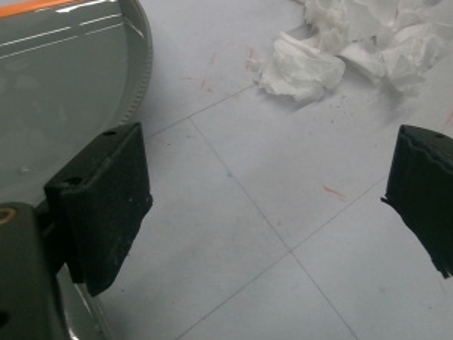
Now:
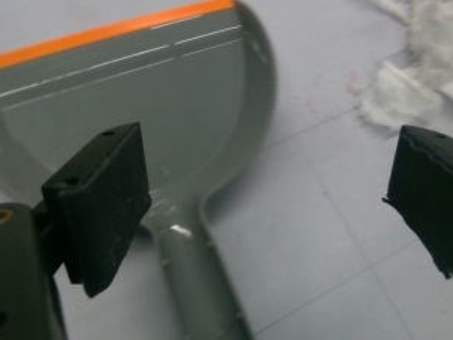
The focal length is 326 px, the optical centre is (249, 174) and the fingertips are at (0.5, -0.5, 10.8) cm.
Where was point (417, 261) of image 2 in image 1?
[341, 237]
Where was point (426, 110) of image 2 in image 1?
[328, 73]
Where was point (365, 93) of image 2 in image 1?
[264, 67]
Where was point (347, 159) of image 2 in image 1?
[251, 135]
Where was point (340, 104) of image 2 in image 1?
[239, 80]
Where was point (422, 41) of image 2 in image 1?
[313, 8]
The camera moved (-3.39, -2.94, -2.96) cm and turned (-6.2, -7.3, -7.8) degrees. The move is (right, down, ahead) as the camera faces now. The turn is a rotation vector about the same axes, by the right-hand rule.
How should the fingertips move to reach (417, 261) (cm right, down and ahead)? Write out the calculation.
In image 1: (341, 237)
Lens distortion: small
Without the rotation = (341, 237) rotated by (6.2, 7.3, 7.8) degrees = (378, 218)
Disparity in y = 218 - 261 = -43 px
Pixels from centre = 218 - 174 = 44 px
Depth = (focal length × move down - pixels from centre × move ahead) / disparity = (326 × (-2.94) - 44 × (-2.96)) / (-43) = (-958.44 - (-130.24)) / (-43) = -828.2 / (-43) = 19.3 cm
Right of the camera = (x - centre x) × depth / focal length = (417 - 249) × 19.3 / 326 = 9.9 cm
Down from the camera = (y - centre y) × depth / focal length = (261 - 174) × 19.3 / 326 = 5.2 cm
From the fingertips = (right, down, depth) - fingertips = (9.9, 5.2, 19.3) - (0.5, -0.5, 10.8) = (9.4, 5.7, 8.5) cm
Would closing now pinch that exact spot? no
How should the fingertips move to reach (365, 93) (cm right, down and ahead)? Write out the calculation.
In image 1: (264, 67)
Lens distortion: small
Without the rotation = (264, 67) rotated by (6.2, 7.3, 7.8) degrees = (325, 30)
Disparity in y = 30 - 93 = -63 px
Pixels from centre = 30 - 174 = -144 px
Depth = (focal length × move down - pixels from centre × move ahead) / disparity = (326 × (-2.94) - (-144) × (-2.96)) / (-63) = (-958.44 - 426.24) / (-63) = -1384.68 / (-63) = 22.0 cm
Right of the camera = (x - centre x) × depth / focal length = (365 - 249) × 22.0 / 326 = 7.8 cm
Down from the camera = (y - centre y) × depth / focal length = (93 - 174) × 22.0 / 326 = -5.5 cm
From the fingertips = (right, down, depth) - fingertips = (7.8, -5.5, 22.0) - (0.5, -0.5, 10.8) = (7.3, -5.0, 11.2) cm
Would closing now pinch that exact spot? no
